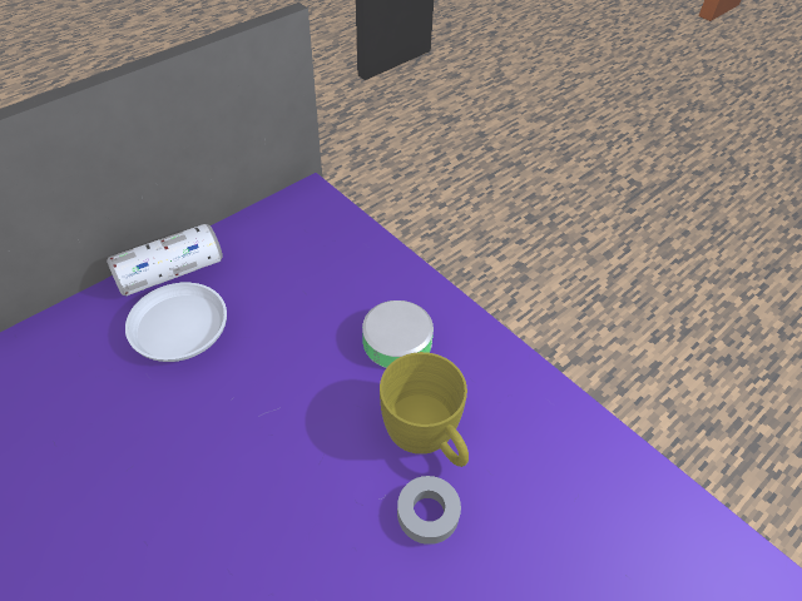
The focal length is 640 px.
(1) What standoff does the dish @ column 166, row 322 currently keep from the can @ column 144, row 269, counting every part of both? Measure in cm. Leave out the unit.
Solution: 1.0
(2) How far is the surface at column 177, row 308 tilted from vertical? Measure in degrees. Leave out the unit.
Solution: 90
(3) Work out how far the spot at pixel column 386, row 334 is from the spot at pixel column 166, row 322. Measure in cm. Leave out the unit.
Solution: 27.8
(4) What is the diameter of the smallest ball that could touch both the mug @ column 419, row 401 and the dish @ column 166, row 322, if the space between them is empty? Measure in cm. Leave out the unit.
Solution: 22.0
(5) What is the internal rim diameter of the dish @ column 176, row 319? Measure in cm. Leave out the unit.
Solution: 11.4
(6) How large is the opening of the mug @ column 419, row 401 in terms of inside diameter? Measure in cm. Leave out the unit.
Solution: 8.5
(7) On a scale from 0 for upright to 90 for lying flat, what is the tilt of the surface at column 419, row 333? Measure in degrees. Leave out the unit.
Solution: 90
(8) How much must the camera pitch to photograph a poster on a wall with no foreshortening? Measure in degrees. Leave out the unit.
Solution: 50
